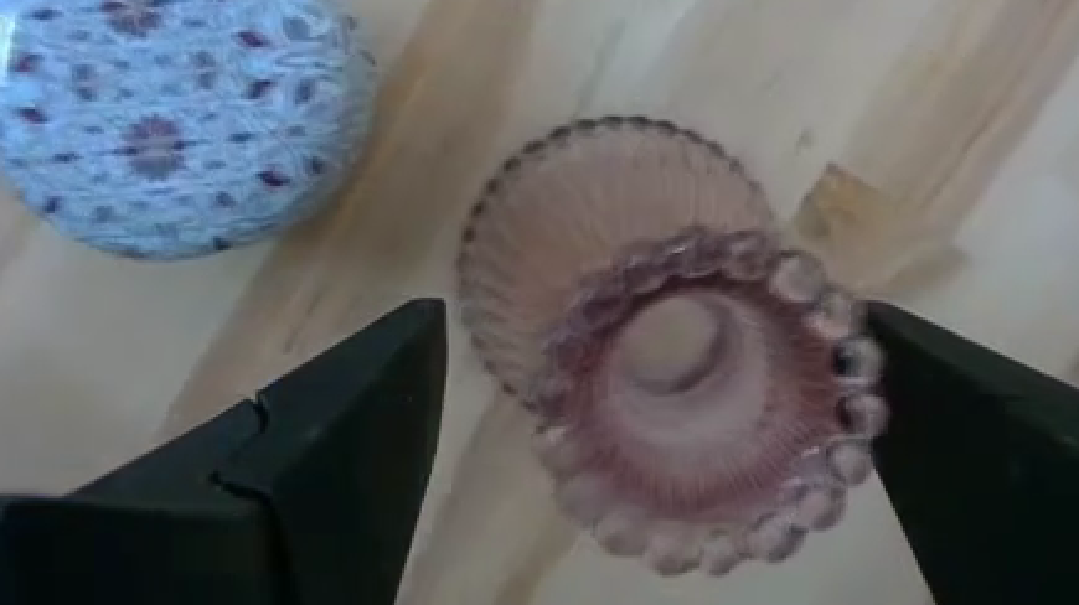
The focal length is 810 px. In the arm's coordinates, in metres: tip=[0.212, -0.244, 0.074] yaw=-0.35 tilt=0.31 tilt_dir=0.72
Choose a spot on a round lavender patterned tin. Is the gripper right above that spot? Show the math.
Round lavender patterned tin: at (164, 68)
Spot straight below the gripper: (579, 257)
Offset right in the image ≈ -0.073 m
Offset up in the image ≈ 0.038 m
Image right, in the arm's axes = (cos(yaw), sin(yaw)) = (cos(-0.35), sin(-0.35)) = (0.939, -0.343)
Image up, in the arm's axes = (-sin(yaw), cos(yaw)) = (0.343, 0.939)
Move = offset right × image right + offset up × image up = -0.073 × (0.939, -0.343) + 0.038 × (0.343, 0.939) = (-0.056, 0.061) m
Goal = tip + move = (0.212, -0.244) + (-0.056, 0.061) = (0.156, -0.183) m
Distance to move = √((-0.056)² + 0.061²) = 0.083 m
Lined up (within 0.02 m)? 0.083 ≥ 0.02, so no
